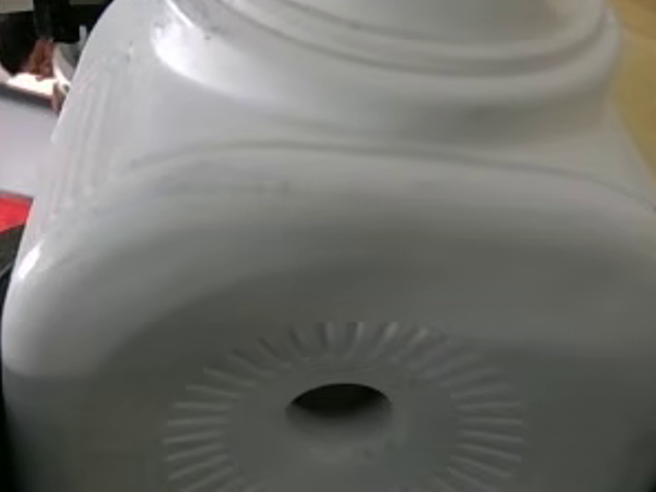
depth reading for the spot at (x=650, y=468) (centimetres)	7.9
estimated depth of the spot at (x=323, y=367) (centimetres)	6.7
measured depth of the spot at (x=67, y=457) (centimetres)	7.1
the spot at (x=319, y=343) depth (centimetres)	6.5
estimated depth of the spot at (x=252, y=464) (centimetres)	7.6
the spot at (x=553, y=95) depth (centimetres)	6.3
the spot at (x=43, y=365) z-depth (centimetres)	6.3
